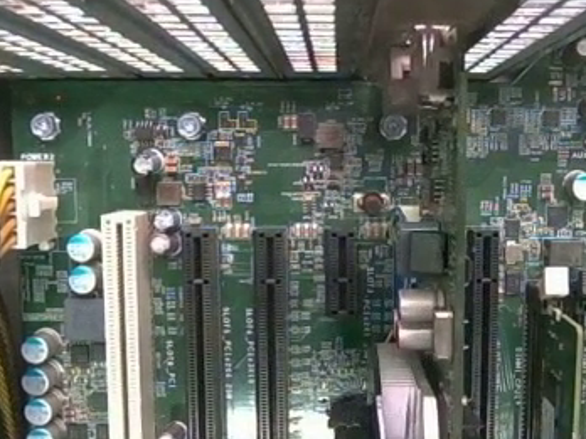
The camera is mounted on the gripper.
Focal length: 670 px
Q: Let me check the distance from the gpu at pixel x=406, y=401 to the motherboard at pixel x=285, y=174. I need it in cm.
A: Somewhere around 8.9 cm.
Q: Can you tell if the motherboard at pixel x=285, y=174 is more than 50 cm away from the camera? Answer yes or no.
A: no
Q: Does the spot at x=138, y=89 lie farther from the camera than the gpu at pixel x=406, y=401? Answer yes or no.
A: yes
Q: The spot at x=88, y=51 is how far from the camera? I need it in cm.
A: The camera is 15.2 cm from the spot at x=88, y=51.
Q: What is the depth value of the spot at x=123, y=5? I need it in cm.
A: Somewhere near 10.7 cm.
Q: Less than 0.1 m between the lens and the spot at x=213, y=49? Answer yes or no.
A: no
